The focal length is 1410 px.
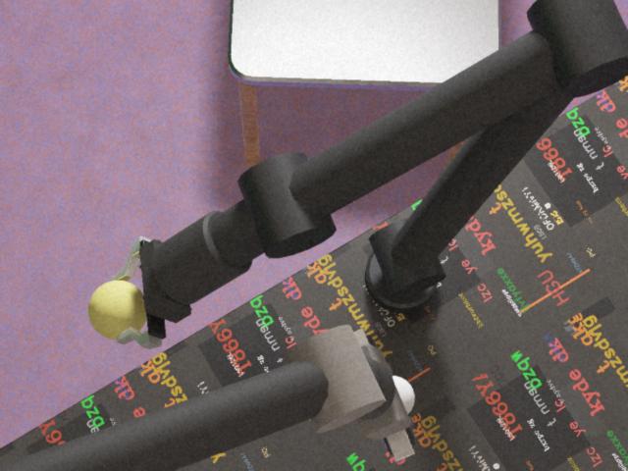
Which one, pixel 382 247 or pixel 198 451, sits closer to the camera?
pixel 198 451

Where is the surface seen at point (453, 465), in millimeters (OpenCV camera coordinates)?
(161, 264, 1626)

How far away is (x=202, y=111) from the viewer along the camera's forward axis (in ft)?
8.943

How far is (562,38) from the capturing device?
1080mm

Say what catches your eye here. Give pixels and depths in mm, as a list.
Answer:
- ball [117,308]: 1322 mm

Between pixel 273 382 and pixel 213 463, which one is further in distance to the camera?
pixel 213 463

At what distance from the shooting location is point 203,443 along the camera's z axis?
962 millimetres

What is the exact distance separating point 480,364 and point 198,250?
1.715ft

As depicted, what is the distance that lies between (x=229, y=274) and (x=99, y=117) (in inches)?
59.91

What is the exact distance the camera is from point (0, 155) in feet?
8.839

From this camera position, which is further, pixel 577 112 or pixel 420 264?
pixel 577 112

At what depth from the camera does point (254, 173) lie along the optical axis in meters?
1.214

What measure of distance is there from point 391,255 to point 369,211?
1.111 meters

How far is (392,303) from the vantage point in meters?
1.643

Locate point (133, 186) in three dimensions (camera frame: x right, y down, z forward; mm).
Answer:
(-341, -92, 2681)

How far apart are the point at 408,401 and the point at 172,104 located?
1562mm

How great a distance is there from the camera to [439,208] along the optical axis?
140.6cm

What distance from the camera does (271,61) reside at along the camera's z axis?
226.1 centimetres
